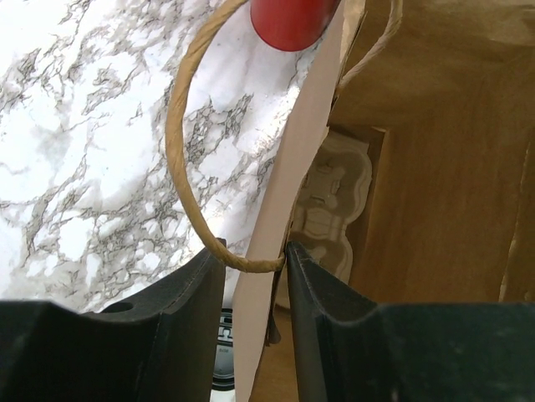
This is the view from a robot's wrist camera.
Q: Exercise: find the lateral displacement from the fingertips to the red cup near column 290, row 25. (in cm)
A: Right 3.2cm
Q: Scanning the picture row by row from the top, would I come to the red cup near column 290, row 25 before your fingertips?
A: Yes
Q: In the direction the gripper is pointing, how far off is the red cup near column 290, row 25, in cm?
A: Approximately 33.9cm
